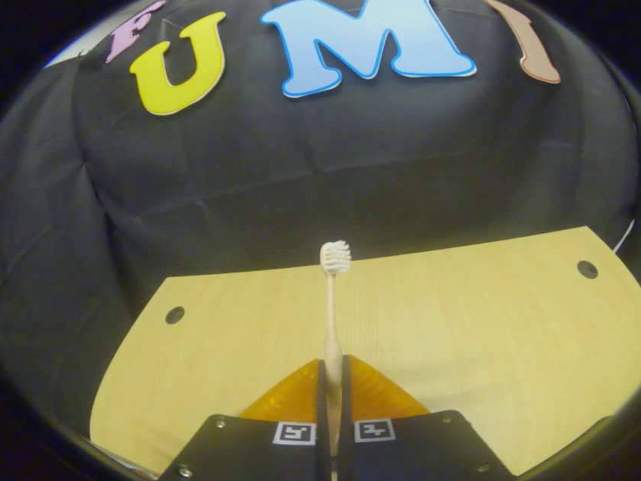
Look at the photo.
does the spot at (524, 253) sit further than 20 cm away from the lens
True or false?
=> True
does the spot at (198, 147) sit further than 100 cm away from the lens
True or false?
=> False
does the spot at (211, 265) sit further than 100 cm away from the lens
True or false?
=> False
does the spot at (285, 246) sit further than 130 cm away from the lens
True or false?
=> False
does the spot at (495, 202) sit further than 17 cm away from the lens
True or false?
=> True
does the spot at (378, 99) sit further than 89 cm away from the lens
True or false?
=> False
